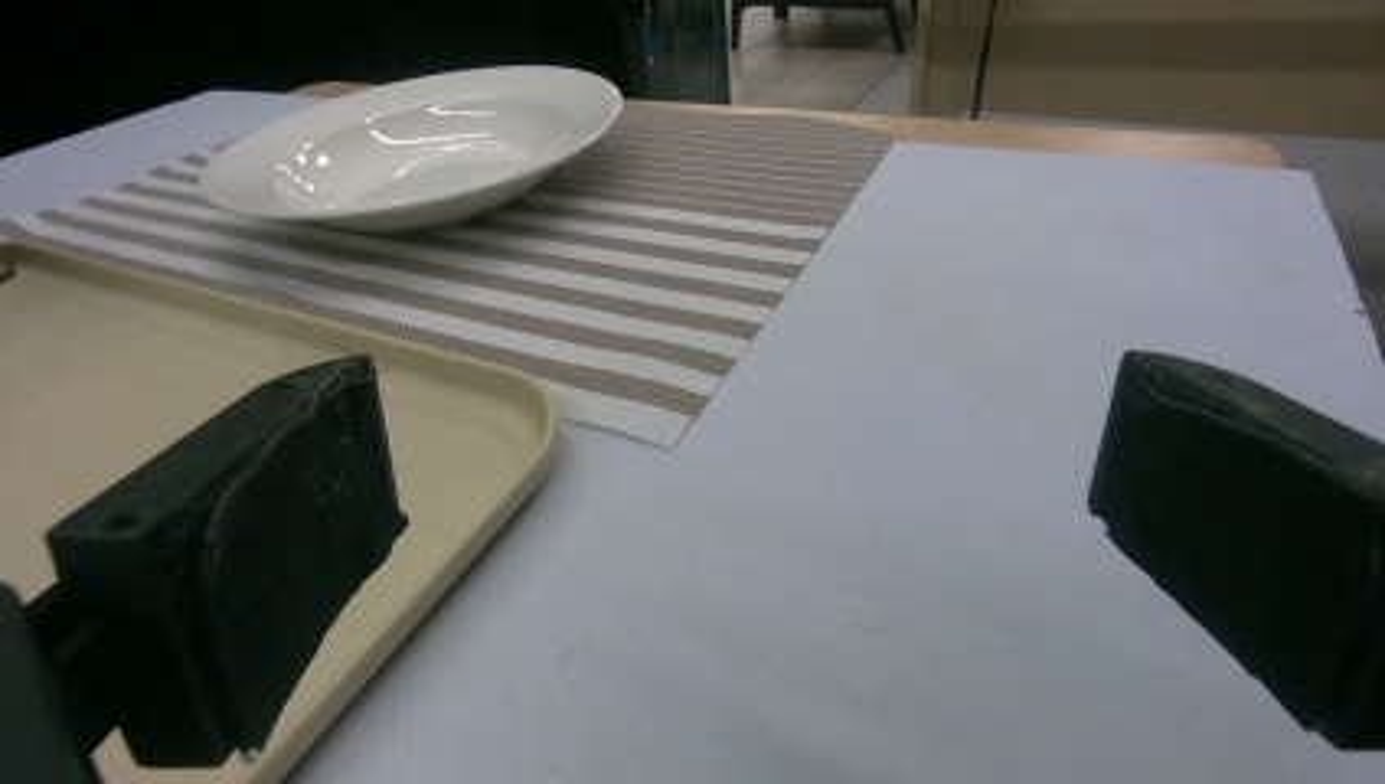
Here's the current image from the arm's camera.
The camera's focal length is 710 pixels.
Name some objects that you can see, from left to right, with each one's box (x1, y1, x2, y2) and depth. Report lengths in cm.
beige tray: [0, 245, 559, 784], 27.5 cm
striped placemat: [0, 105, 892, 448], 29.9 cm
white plate: [199, 65, 624, 232], 42.0 cm

